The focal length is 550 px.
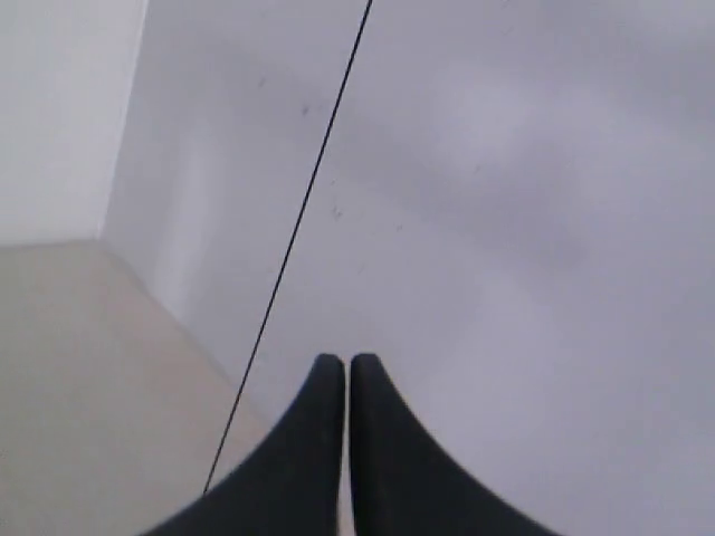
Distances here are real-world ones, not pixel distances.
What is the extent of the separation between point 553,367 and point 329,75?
0.417 meters

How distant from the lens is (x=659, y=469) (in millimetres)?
461

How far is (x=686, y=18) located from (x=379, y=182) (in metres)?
0.323

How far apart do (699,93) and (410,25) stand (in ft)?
0.937

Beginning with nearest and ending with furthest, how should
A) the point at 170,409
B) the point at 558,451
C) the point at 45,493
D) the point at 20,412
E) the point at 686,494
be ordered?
the point at 686,494, the point at 558,451, the point at 45,493, the point at 20,412, the point at 170,409

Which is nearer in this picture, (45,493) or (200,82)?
(45,493)

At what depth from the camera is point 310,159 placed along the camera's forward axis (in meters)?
0.703

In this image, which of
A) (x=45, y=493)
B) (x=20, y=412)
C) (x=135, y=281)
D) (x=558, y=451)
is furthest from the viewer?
(x=135, y=281)

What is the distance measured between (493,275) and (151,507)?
0.470 m

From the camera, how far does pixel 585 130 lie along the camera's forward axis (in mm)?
472

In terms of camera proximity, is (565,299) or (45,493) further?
(45,493)

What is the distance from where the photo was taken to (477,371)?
56.7 centimetres

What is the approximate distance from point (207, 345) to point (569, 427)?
0.582m

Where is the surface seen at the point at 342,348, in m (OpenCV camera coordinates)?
(-0.017, 0.130, 0.691)

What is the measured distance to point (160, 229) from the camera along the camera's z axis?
954 millimetres

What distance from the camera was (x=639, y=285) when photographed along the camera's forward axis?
45.8 cm

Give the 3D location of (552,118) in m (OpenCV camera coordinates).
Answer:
(0.174, -0.112, 0.490)

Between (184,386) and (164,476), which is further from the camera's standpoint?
(184,386)

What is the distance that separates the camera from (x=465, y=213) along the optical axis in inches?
22.00

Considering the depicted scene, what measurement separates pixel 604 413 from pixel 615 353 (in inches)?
2.20

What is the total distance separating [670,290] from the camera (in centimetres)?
44.2

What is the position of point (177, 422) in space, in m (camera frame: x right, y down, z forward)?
(-0.249, 0.246, 0.770)

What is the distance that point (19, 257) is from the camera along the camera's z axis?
0.997 m
